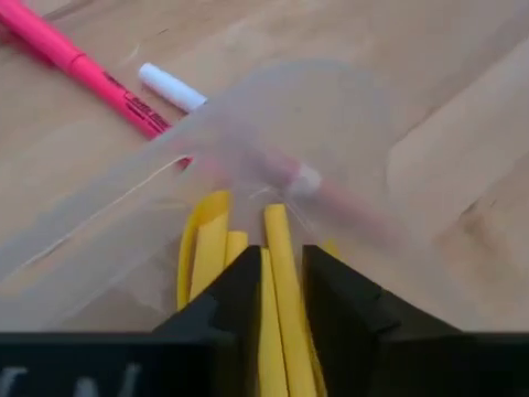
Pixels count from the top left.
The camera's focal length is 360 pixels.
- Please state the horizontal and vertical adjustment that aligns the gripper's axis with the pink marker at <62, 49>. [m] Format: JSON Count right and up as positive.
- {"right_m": -0.090, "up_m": 0.065}
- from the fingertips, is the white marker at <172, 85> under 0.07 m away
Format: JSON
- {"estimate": false}
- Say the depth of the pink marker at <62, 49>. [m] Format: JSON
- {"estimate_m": 0.148}
